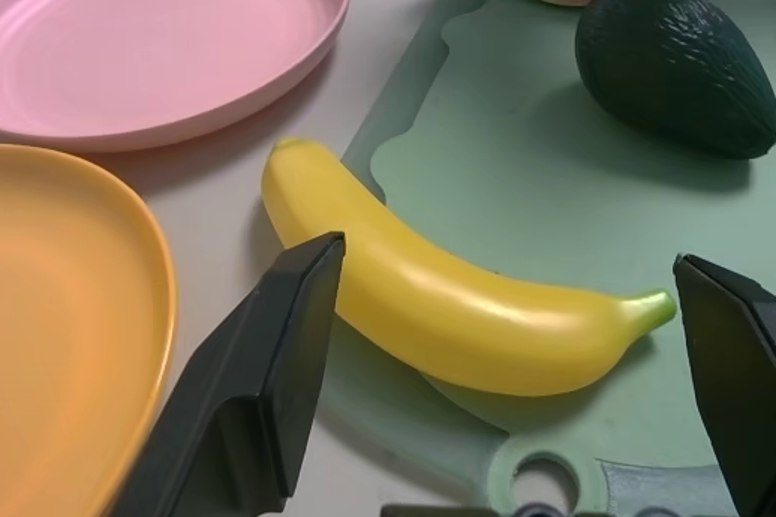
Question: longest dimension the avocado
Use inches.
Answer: 3.3 inches

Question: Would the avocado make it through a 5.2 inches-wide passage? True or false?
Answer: True

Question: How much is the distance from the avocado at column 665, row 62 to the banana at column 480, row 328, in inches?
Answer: 5.4 inches

